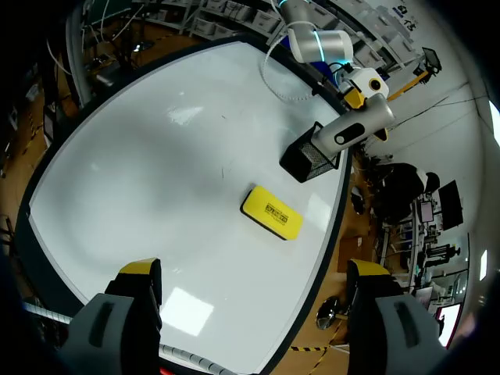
Quick check: width of the eraser at 271,212? Say it as you would aloud.
Five centimetres.

I'd like the distance from the camera to the eraser at 271,212. Say it as you would aloud.
Twenty-seven centimetres.

